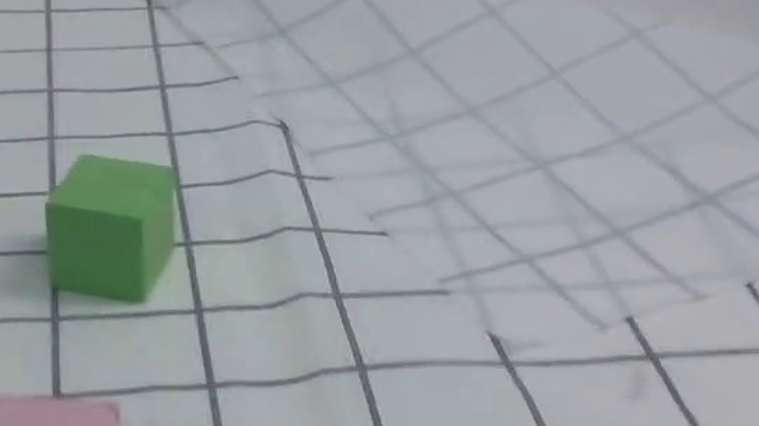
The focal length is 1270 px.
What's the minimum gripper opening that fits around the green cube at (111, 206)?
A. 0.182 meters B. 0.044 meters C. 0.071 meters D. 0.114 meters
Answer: B
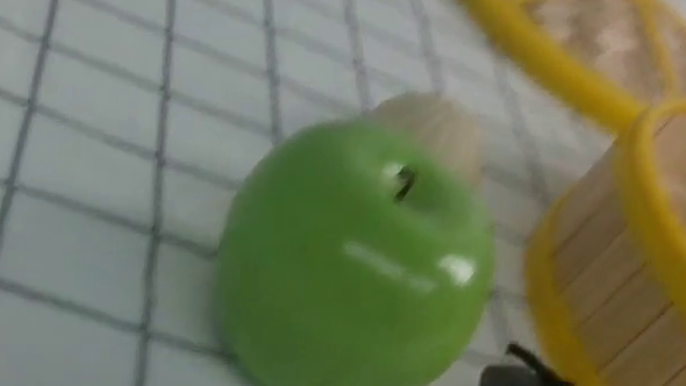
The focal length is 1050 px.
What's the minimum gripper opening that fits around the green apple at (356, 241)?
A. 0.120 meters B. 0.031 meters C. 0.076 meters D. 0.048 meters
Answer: C
